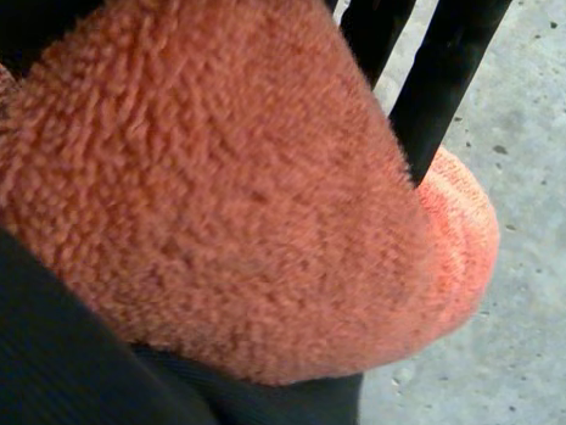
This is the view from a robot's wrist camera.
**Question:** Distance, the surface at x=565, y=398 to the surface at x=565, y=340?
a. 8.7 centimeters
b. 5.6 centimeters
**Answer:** b. 5.6 centimeters

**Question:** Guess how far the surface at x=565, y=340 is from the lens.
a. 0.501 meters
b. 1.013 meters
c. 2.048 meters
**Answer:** a. 0.501 meters

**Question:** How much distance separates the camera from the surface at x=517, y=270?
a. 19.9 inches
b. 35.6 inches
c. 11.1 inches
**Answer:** a. 19.9 inches

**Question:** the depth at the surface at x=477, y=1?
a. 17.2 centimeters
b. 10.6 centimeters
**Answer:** b. 10.6 centimeters

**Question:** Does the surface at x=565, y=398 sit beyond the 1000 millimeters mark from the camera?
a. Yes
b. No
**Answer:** b. No

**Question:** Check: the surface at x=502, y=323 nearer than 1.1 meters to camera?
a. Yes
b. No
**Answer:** a. Yes

